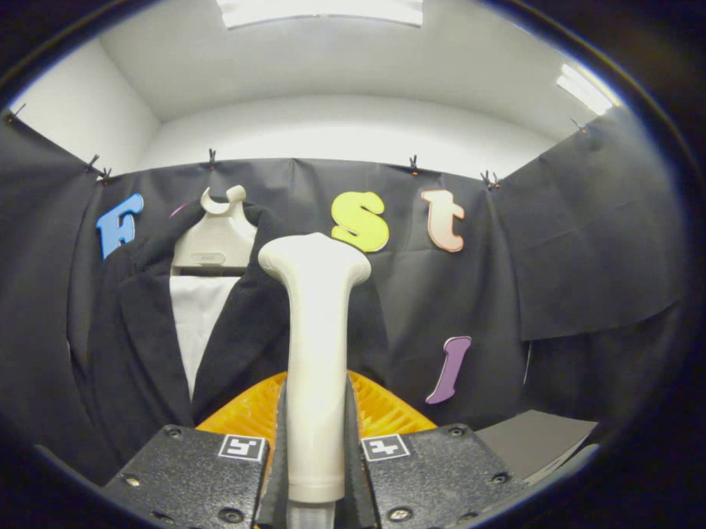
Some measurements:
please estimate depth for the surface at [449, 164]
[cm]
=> Roughly 108.2 centimeters.
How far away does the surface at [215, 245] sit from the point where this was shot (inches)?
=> Roughly 11.3 inches.
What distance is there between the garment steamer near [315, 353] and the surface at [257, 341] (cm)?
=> Roughly 14.4 centimeters.
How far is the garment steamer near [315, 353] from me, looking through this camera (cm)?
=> Roughly 11.1 centimeters.
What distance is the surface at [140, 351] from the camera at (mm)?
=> Roughly 189 millimeters.
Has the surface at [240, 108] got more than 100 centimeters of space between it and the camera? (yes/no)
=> Yes.
